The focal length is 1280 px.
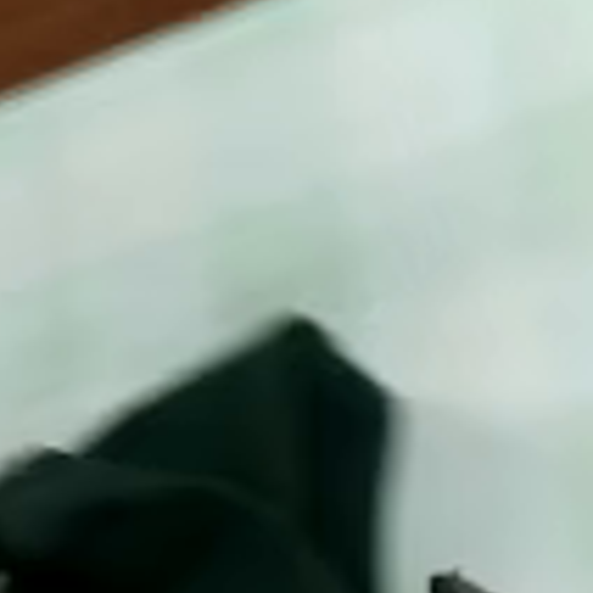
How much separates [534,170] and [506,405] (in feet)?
0.210

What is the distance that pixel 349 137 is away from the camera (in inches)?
14.39

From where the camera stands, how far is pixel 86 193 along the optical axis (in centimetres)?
39.1

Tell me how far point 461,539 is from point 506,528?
0.011m

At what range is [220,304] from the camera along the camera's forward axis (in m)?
0.362

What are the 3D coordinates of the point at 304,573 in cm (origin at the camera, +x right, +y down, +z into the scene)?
(0.2, 7.0, 32.1)

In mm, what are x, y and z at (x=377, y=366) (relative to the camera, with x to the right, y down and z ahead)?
(21, 19, 340)

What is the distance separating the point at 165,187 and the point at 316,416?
0.089 meters

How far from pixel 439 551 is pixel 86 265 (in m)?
0.138

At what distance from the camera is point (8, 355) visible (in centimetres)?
38.1

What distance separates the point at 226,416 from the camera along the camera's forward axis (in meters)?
0.347

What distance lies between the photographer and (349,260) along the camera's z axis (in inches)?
13.88

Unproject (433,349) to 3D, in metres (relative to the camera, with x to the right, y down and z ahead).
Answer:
(0.035, 0.014, 0.336)

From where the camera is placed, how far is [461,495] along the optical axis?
32.1cm

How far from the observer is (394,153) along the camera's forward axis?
0.359m

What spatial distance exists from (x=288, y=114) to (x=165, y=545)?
130mm

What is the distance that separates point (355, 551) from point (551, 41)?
0.146 meters

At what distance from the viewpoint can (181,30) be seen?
1.308 ft
